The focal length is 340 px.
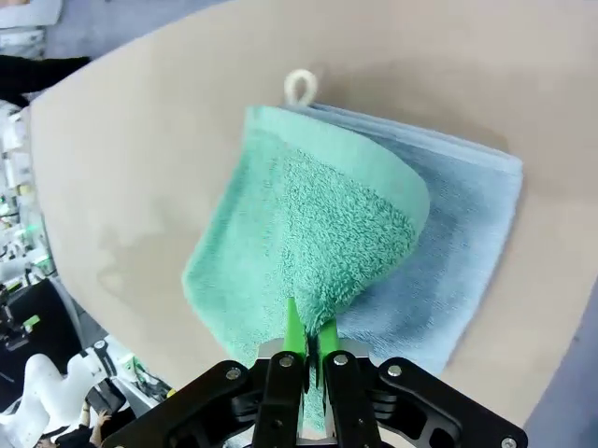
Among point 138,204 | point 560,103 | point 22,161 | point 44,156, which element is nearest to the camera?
point 560,103

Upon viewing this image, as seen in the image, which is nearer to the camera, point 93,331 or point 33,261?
point 93,331

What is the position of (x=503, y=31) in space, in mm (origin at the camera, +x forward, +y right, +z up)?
(154, 124, 121)

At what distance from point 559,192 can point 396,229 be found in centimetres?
11.8

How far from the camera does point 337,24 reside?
212mm

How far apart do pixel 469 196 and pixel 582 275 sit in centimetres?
10.3

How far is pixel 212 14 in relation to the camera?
0.887 ft

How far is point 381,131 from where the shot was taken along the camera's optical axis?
0.652ft

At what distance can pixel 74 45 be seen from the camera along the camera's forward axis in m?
2.296

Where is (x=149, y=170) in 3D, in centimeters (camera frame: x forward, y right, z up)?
(39.4, -19.0, 7.5)

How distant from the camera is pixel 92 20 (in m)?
2.007

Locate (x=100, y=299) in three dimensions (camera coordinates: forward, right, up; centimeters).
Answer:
(67.1, -45.6, -15.9)

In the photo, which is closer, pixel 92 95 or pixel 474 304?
pixel 474 304

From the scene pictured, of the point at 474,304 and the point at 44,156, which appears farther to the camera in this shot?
the point at 44,156

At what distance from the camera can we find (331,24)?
21.5 centimetres

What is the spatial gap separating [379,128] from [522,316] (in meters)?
0.165

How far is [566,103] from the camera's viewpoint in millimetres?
145

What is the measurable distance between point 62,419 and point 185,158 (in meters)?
0.888

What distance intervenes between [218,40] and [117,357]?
0.980 metres

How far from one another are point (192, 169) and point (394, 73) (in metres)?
0.231

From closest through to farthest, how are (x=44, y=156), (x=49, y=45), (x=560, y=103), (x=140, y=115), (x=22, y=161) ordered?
(x=560, y=103) < (x=140, y=115) < (x=44, y=156) < (x=22, y=161) < (x=49, y=45)

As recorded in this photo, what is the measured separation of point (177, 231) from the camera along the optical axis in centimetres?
39.3

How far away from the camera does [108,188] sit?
0.479 meters
